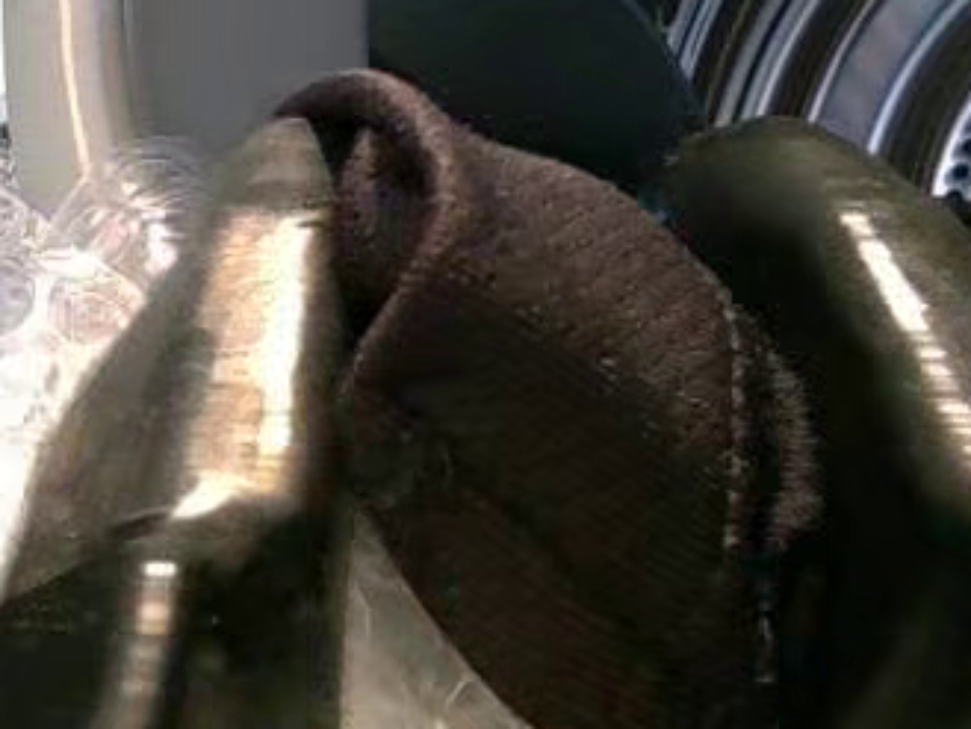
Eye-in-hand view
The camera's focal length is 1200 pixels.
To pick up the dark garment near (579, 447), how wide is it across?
25 millimetres.
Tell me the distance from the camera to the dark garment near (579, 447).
68 millimetres.
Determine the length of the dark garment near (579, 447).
50 millimetres.
